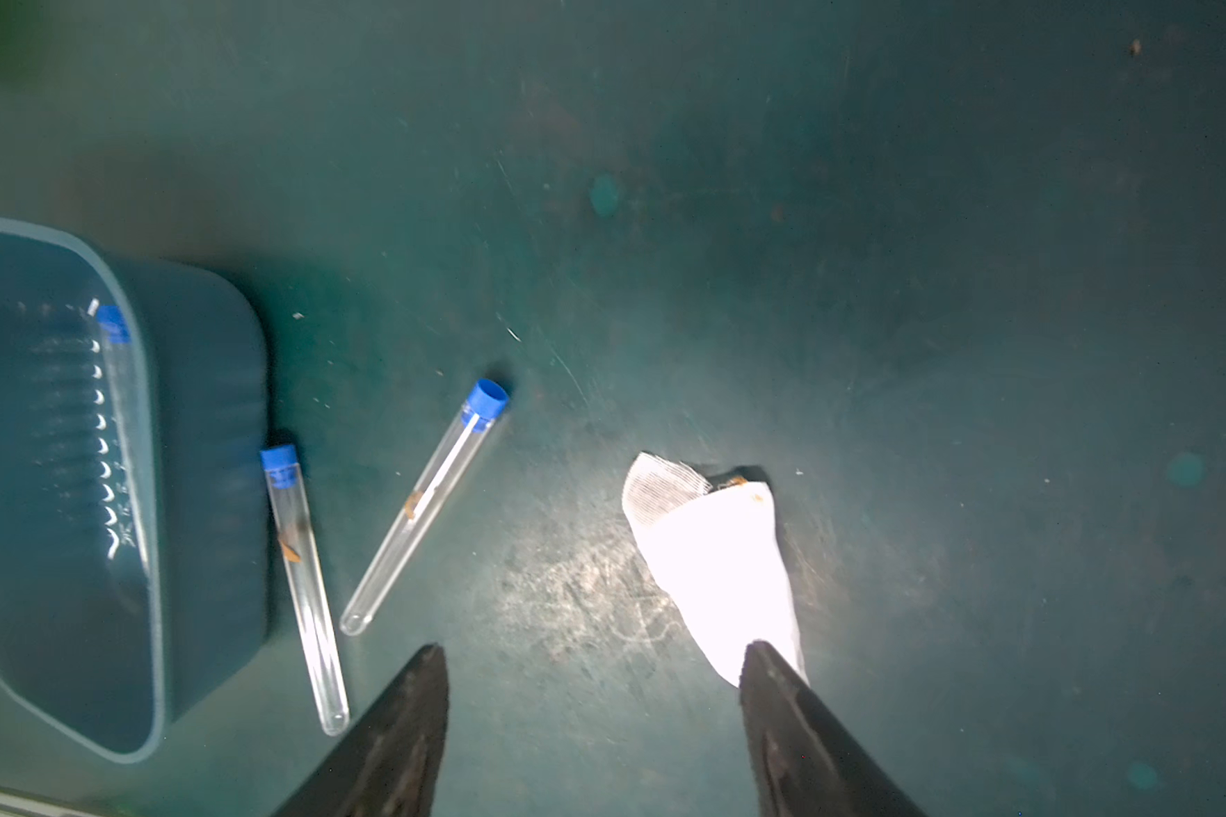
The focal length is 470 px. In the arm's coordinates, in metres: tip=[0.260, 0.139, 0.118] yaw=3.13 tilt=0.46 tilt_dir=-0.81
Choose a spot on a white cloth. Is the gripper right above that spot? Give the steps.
White cloth: pixel (704, 534)
Spot straight below the gripper: (680, 507)
Gap right in the picture ~ 0.010 m
Gap up in the picture ~ -0.009 m
Picture right, in the arm's axes = (cos(yaw), sin(yaw)) = (cos(3.13), sin(3.13)) = (-1.000, 0.012)
Picture up, in the arm's axes = (-sin(yaw), cos(yaw)) = (-0.012, -1.000)
Move = gap right * picture right + gap up * picture up = 0.010 * (-1.000, 0.012) + (-0.009) * (-0.012, -1.000) = (-0.010, 0.009) m
Target = tip + move = (0.260, 0.139) + (-0.010, 0.009) = (0.250, 0.148) m
Distance to move = sqrt((-0.010)**2 + 0.009**2) = 0.013 m
Lined up (within 0.02 m)? 0.013 < 0.02, so yes
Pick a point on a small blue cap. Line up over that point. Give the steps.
Small blue cap: pixel (485, 401)
Spot straight below the gripper: (680, 507)
Gap right in the picture ~ -0.086 m
Gap up in the picture ~ 0.037 m
Picture right, in the arm's axes = (cos(yaw), sin(yaw)) = (cos(3.13), sin(3.13)) = (-1.000, 0.012)
Picture up, in the arm's axes = (-sin(yaw), cos(yaw)) = (-0.012, -1.000)
Move = gap right * picture right + gap up * picture up = -0.086 * (-1.000, 0.012) + 0.037 * (-0.012, -1.000) = (0.086, -0.038) m
Target = tip + move = (0.260, 0.139) + (0.086, -0.038) = (0.346, 0.101) m
Distance to move = sqrt(0.086**2 + (-0.038)**2) = 0.094 m
Already lined up (within 0.02 m)? 0.094 >= 0.02, so no
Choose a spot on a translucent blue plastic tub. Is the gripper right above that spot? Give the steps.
Translucent blue plastic tub: pixel (96, 360)
Spot straight below the gripper: (680, 507)
Gap right in the picture ~ -0.361 m
Gap up in the picture ~ 0.048 m
Picture right, in the arm's axes = (cos(yaw), sin(yaw)) = (cos(3.13), sin(3.13)) = (-1.000, 0.012)
Picture up, in the arm's axes = (-sin(yaw), cos(yaw)) = (-0.012, -1.000)
Move = gap right * picture right + gap up * picture up = -0.361 * (-1.000, 0.012) + 0.048 * (-0.012, -1.000) = (0.360, -0.052) m
Target = tip + move = (0.260, 0.139) + (0.360, -0.052) = (0.620, 0.087) m
Distance to move = sqrt(0.360**2 + (-0.052)**2) = 0.364 m
Lined up (within 0.02 m)? 0.364 >= 0.02, so no
